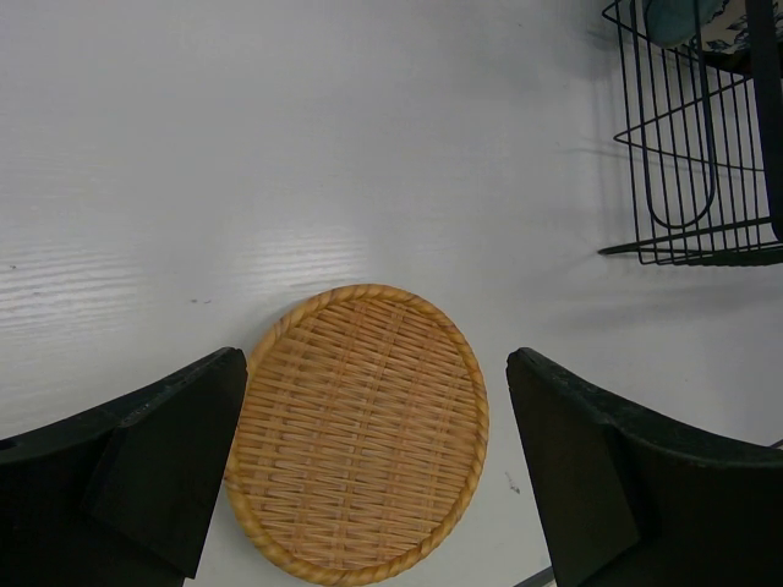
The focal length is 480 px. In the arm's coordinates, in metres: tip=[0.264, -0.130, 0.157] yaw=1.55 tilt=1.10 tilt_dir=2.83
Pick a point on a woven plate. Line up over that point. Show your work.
Woven plate: at (361, 428)
Where the gripper would land: (270, 357)
Error right in the picture ≈ 0.059 m
Error up in the picture ≈ -0.043 m
Picture right, in the arm's axes = (cos(yaw), sin(yaw)) = (cos(1.55), sin(1.55)) = (0.021, 1.000)
Picture up, in the arm's axes = (-sin(yaw), cos(yaw)) = (-1.000, 0.021)
Move = error right · picture right + error up · picture up = 0.059 · (0.021, 1.000) + (-0.043) · (-1.000, 0.021) = (0.044, 0.058) m
Goal = tip + move = (0.264, -0.130) + (0.044, 0.058) = (0.308, -0.072) m
Distance to move = √(0.044² + 0.058²) = 0.073 m
Already lined up (within 0.02 m)? 0.073 ≥ 0.02, so no
